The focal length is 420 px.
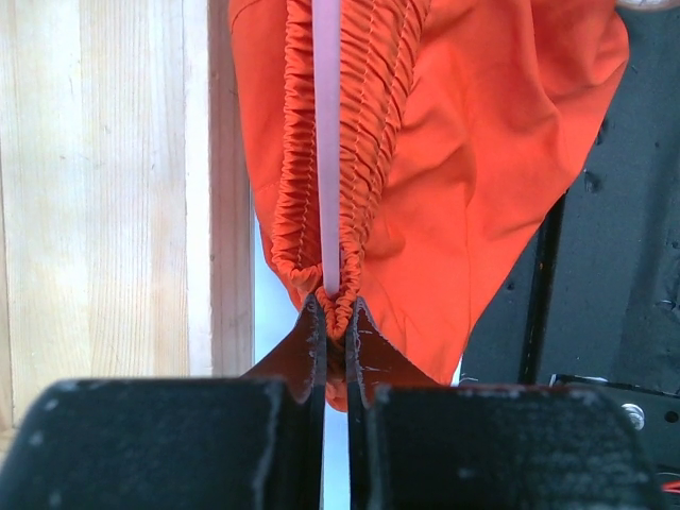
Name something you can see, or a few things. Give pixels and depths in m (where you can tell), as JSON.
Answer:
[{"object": "pale-pink hanger", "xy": [328, 129]}, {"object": "shorts", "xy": [498, 160], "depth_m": 0.214}]

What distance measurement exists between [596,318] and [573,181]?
0.077 metres

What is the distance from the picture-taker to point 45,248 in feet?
1.060

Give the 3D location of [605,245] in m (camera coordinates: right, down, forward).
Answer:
(0.142, -0.007, 0.224)

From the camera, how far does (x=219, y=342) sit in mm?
246

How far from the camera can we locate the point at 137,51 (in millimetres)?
287

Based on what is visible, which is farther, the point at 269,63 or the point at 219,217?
the point at 219,217

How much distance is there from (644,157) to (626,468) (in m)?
0.238

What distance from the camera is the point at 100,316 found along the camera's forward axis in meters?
0.315

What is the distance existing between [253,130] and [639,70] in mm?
199

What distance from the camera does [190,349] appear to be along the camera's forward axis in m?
0.240

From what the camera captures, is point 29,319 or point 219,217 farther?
point 29,319

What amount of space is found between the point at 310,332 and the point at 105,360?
280mm

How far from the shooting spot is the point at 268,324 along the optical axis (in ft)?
0.931

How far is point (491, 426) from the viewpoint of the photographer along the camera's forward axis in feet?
0.107

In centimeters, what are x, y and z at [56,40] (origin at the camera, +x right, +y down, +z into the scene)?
(-21.1, -16.0, 30.3)

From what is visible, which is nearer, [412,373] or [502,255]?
[412,373]

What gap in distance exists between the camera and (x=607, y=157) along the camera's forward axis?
0.220 meters
